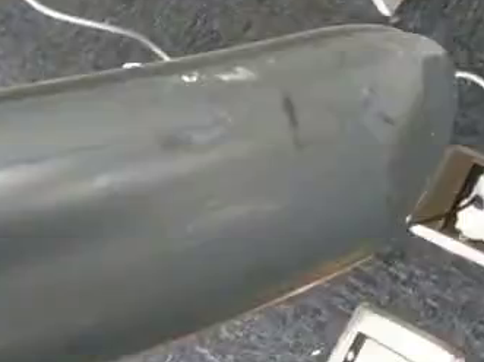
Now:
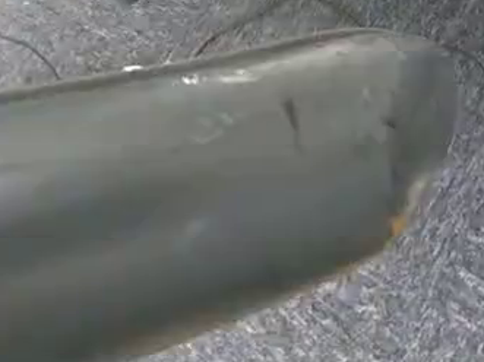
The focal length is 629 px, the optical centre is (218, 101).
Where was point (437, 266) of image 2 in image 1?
out of view
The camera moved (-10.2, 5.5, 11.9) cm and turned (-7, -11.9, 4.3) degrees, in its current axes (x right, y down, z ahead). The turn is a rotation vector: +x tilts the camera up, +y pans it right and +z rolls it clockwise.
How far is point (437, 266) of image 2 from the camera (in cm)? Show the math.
Match in image 1: out of view, so can't triangulate
Depth ≈ 61.5 cm
